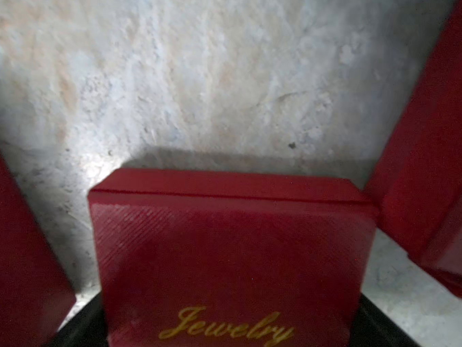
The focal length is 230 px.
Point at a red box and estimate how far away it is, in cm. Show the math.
Pixel: (271, 302)
Edges: (99, 269), (363, 269)
Span in the image = 363 - 99 = 264 px
Actual span ≈ 8.2 cm
Distance = focal length * actual span / span in the image = 230 * 8.2 / 264 = 7.1 cm
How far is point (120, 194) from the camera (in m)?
0.066
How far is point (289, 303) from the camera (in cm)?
7.6
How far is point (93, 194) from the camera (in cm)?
6.6
